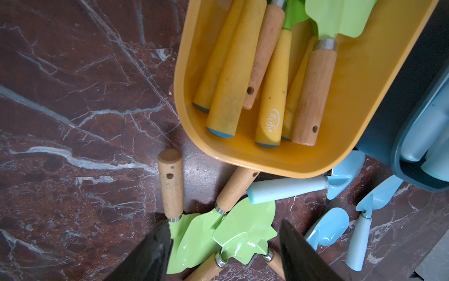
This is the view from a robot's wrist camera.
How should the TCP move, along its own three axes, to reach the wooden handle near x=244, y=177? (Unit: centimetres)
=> 2.3 centimetres right, 3.0 centimetres down, 8.2 centimetres forward.
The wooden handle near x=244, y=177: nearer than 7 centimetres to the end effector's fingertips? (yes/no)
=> No.
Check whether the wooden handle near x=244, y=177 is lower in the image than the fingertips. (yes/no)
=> No.
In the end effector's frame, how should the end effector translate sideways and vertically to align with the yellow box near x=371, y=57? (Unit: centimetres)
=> 13.6 centimetres right, 8.6 centimetres up.
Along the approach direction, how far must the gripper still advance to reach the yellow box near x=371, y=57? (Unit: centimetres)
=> About 9.9 centimetres.
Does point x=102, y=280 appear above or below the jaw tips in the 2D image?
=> Below.
